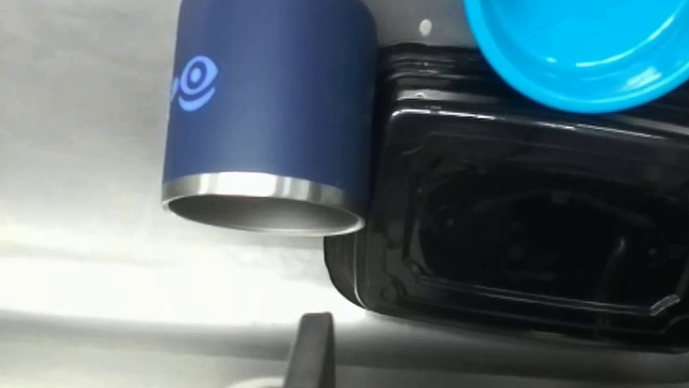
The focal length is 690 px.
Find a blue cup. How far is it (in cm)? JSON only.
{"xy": [272, 93], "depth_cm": 26.3}
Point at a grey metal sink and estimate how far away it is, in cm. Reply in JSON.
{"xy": [24, 130], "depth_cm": 35.6}
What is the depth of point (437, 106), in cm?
30.5
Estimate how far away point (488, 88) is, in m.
0.315
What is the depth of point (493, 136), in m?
0.304
